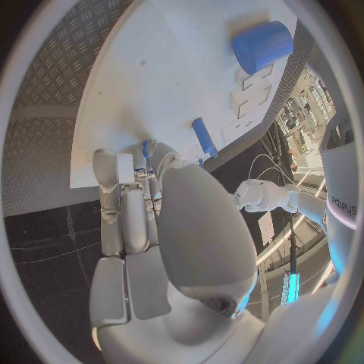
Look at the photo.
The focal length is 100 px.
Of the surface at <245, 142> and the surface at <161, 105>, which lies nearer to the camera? surface at <161, 105>
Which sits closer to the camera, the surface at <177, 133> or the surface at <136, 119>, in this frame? surface at <136, 119>
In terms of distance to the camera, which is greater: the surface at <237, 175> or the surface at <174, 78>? surface at <237, 175>
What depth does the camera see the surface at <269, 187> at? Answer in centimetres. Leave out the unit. 31.9
